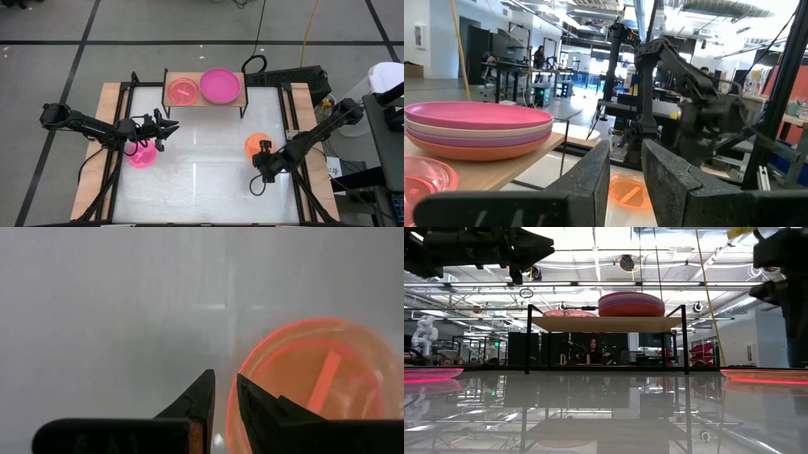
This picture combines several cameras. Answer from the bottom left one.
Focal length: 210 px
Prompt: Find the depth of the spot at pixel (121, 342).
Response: 16.3 cm

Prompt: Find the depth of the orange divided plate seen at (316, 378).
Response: 17.1 cm

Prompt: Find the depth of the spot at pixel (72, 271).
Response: 16.0 cm

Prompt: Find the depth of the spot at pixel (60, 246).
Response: 15.9 cm

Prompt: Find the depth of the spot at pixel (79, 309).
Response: 16.1 cm

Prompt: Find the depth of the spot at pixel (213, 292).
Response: 16.7 cm

